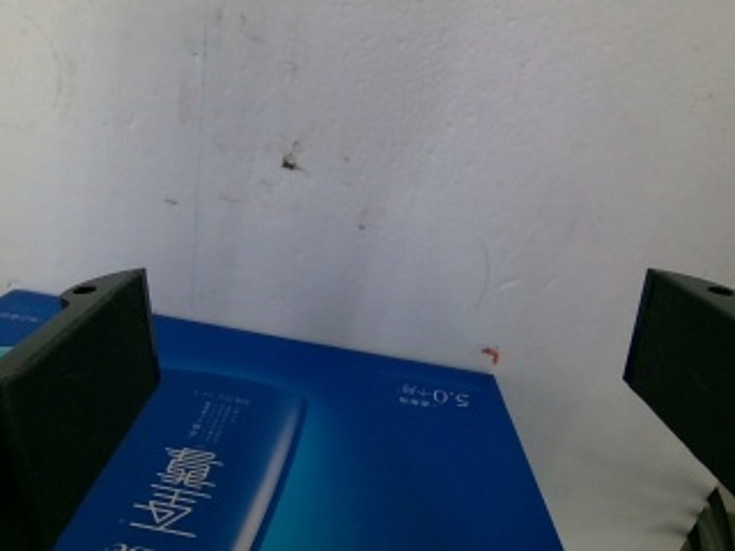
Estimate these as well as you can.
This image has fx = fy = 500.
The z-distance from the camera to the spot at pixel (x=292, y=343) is 10 inches.
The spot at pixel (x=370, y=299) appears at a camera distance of 10 inches.
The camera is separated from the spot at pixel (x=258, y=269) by 9 inches.
